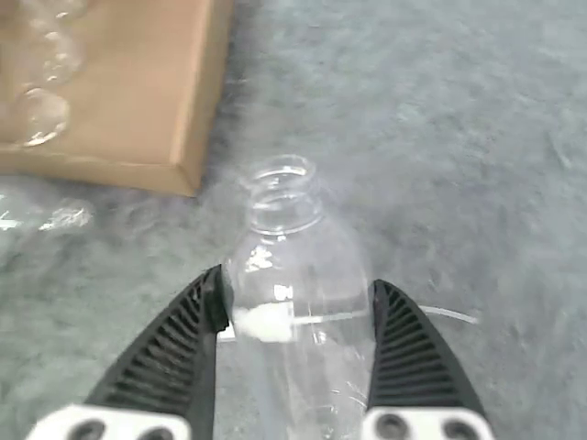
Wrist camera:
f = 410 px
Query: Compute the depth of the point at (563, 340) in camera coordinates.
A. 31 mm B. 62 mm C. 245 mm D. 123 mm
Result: C. 245 mm
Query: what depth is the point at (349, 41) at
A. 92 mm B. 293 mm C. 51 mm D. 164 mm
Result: B. 293 mm
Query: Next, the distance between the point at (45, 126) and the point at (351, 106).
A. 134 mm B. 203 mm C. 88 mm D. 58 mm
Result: B. 203 mm
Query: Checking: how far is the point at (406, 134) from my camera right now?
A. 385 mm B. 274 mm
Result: B. 274 mm
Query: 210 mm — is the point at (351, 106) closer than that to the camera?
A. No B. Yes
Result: A. No
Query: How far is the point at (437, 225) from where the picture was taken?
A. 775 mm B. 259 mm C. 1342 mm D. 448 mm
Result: B. 259 mm
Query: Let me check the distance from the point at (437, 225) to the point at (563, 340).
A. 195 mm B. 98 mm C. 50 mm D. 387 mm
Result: B. 98 mm
